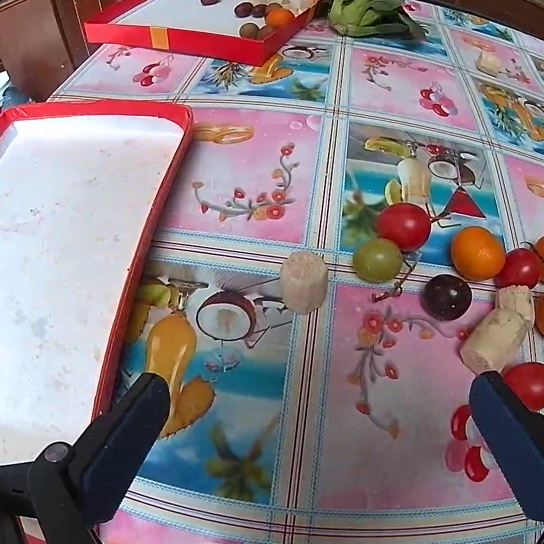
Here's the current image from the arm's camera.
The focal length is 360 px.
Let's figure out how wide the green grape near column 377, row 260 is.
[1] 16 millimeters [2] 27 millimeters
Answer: [2]
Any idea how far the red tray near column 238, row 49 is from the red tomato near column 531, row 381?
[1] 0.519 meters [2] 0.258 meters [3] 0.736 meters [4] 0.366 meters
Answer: [4]
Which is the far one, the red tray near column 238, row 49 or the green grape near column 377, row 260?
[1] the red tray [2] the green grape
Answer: [1]
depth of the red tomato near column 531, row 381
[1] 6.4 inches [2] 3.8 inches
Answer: [1]
